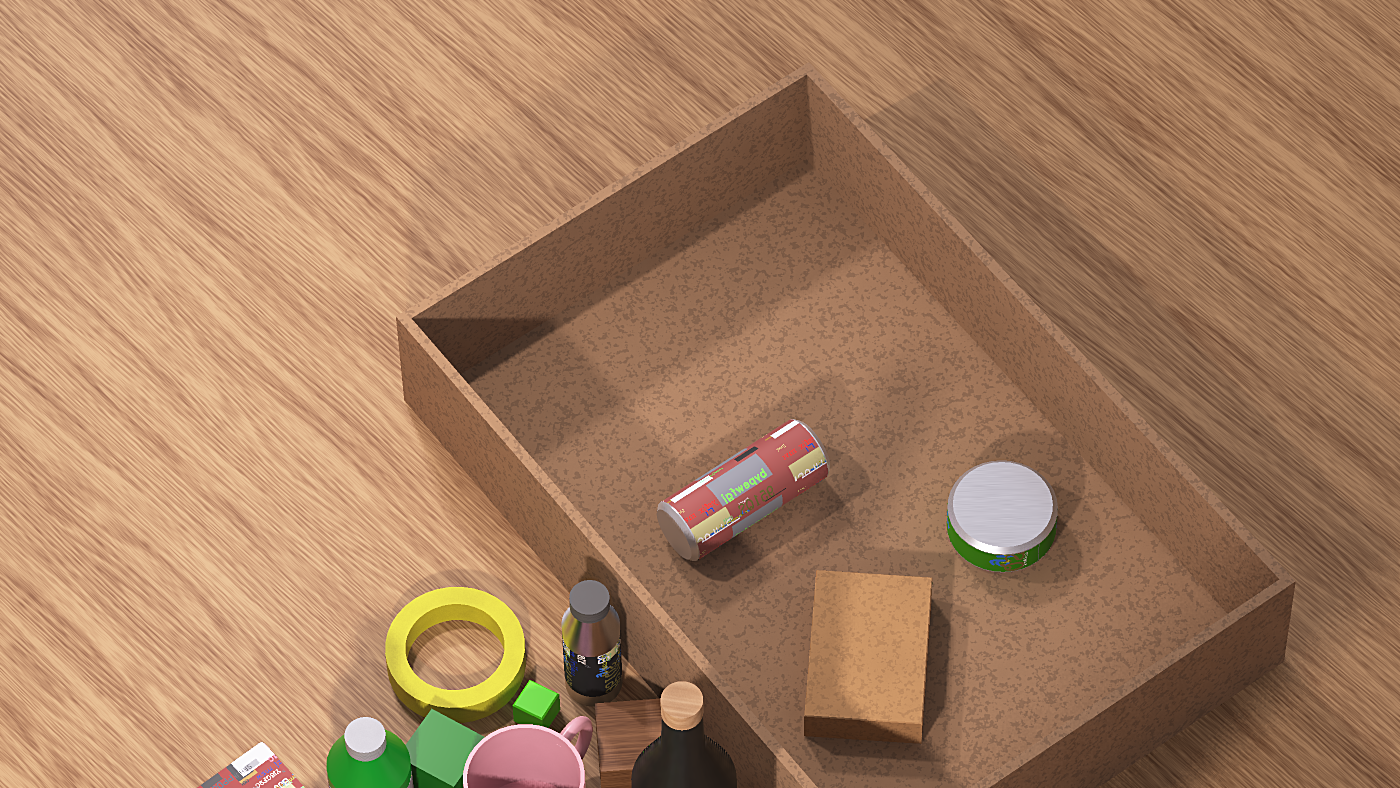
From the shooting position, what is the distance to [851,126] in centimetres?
458.8

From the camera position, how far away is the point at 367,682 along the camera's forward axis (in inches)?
175.27

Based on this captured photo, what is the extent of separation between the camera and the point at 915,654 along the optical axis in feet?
14.501

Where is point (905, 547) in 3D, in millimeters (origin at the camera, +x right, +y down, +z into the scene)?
(159, 119, 4508)

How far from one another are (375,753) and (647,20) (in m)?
0.799

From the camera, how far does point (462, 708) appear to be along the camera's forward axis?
4413 mm

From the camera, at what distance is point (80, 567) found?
4510mm

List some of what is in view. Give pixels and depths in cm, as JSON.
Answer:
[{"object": "mug", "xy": [530, 757], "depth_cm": 437.0}]

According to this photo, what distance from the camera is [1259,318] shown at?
4.623 meters

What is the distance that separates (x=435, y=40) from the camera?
4.779 m

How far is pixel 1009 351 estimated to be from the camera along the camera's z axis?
14.964 ft

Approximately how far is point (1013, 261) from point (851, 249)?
0.130 metres

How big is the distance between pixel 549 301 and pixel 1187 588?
555 mm

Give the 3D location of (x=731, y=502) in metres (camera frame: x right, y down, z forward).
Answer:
(0.024, 0.083, 4.475)

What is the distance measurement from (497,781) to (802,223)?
1.857 ft
